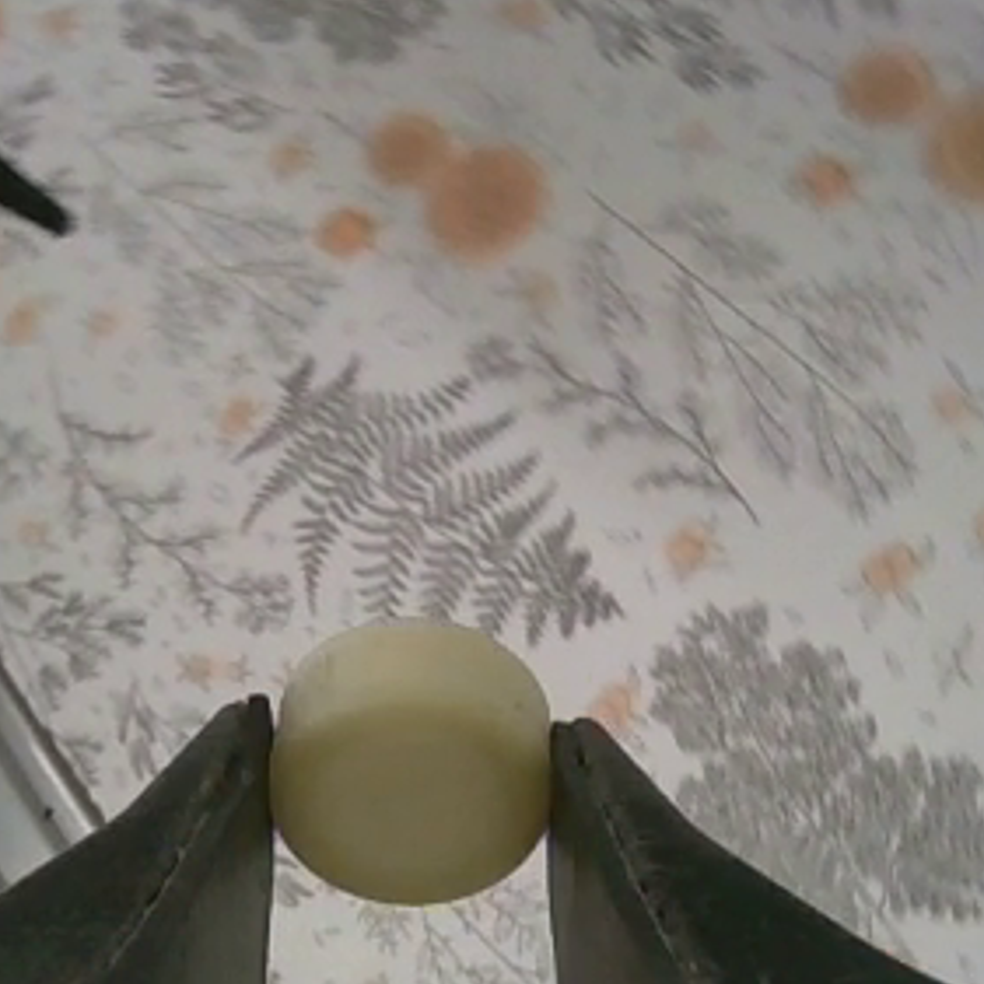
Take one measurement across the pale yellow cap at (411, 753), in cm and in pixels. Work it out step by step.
Real size ≈ 3.0 cm
Opposite edges: (411, 621), (411, 905)
Size in pixels = 905 - 621 = 284 px
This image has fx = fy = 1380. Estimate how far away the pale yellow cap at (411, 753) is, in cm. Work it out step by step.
Distance from the camera = focal length × real size / size in pixels = 1380 × 3.0 / 284 = 14.6 cm
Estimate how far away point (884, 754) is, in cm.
41.1
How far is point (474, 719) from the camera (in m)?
0.134
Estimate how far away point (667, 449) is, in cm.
45.8
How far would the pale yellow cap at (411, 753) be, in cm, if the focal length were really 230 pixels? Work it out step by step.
Distance from the camera = focal length × real size / size in pixels = 230 × 3.0 / 284 = 2.4 cm
